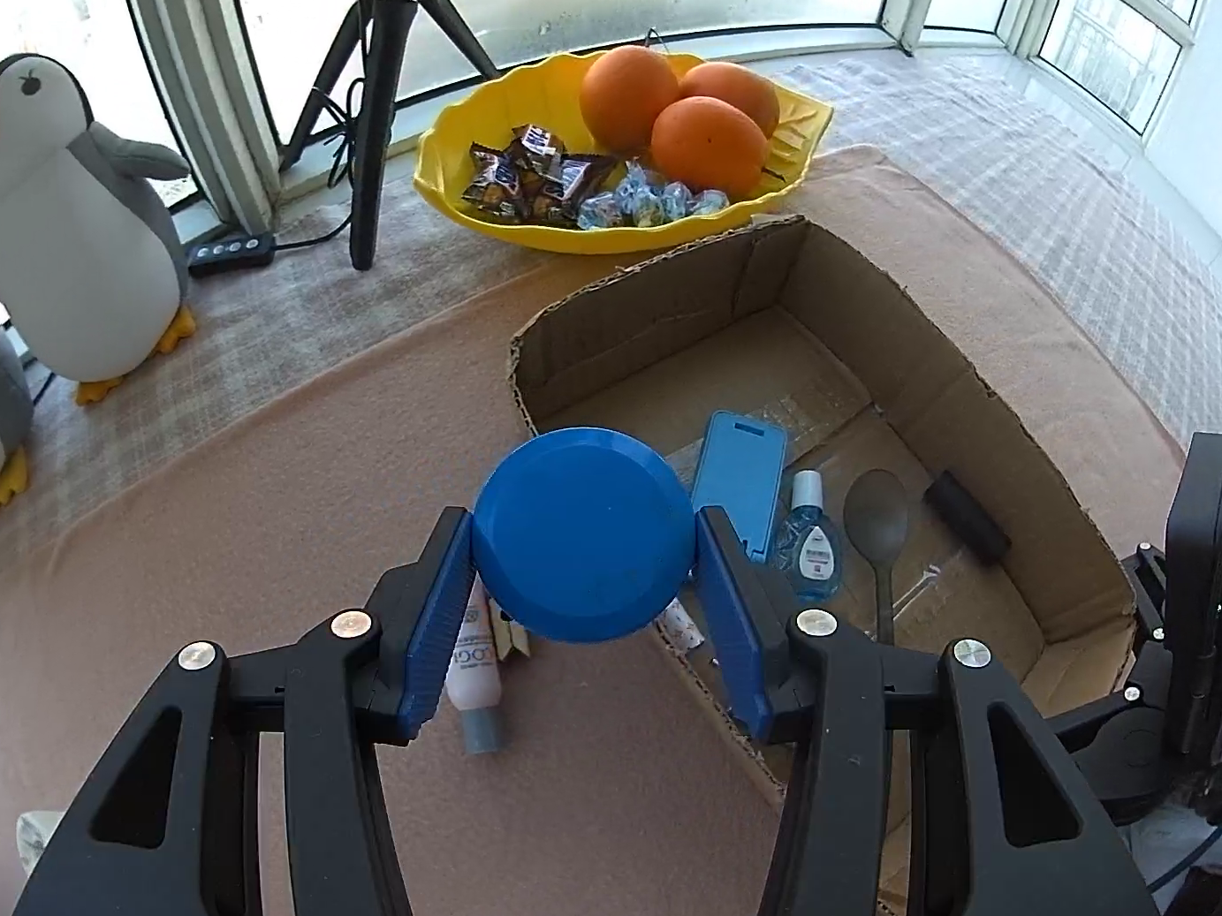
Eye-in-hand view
> If the blue disc and the small blue bottle at <808, 550> swapped places, on which side of the blue disc would the small blue bottle at <808, 550> then be in the image, right or left?
Options: right | left
left
> If the camera's far clipping plane were pulled steadily inward, which of the blue disc or the small blue bottle at <808, 550> would get clipped first?
Options: the small blue bottle | the blue disc
the small blue bottle
> Moving the blue disc and the small blue bottle at <808, 550> only sideways so that one eclipses the other as seen from the camera, which gets eclipsed, the small blue bottle at <808, 550> or the blue disc?
Options: the blue disc | the small blue bottle
the small blue bottle
> A hand sweeping in sideways from the left side of the frame would come level with which one first, the small blue bottle at <808, 550> or the blue disc?
Options: the small blue bottle | the blue disc
the blue disc
